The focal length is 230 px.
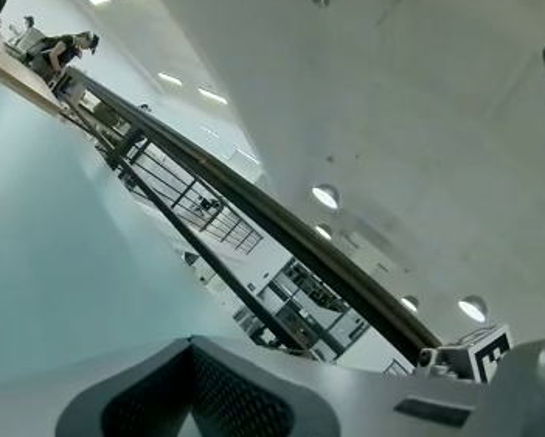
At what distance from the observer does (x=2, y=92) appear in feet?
1.03

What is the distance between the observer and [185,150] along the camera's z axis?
2.420 ft

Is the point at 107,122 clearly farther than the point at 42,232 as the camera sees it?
Yes

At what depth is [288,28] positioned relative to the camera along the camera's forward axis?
2.87m

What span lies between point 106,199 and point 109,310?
0.33 m

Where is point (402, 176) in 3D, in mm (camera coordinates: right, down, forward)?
(2277, -699, 4074)

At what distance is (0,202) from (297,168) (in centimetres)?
564.4

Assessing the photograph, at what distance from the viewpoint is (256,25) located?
8.545ft

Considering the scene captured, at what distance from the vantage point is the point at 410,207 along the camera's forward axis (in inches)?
177.91

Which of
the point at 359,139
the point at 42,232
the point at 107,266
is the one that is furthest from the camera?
the point at 359,139

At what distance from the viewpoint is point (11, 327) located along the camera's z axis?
8.3 cm

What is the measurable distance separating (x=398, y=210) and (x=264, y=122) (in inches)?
124.90

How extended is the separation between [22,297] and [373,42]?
141.07 inches

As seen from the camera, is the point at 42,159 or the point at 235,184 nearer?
the point at 42,159

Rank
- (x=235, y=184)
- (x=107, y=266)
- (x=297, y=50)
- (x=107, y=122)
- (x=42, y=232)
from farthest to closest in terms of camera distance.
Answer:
1. (x=297, y=50)
2. (x=107, y=122)
3. (x=235, y=184)
4. (x=107, y=266)
5. (x=42, y=232)

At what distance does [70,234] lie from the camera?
0.730 ft

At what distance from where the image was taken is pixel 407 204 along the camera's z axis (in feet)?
14.84

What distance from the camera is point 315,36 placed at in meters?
2.82

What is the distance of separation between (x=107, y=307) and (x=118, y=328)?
27mm

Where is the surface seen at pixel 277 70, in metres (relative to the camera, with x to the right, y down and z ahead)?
(0.187, -2.315, 3.449)

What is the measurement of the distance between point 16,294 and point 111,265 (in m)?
0.15

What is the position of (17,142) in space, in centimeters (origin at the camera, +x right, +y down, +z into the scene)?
(-44.2, -14.5, 24.6)

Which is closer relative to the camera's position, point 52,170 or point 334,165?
point 52,170
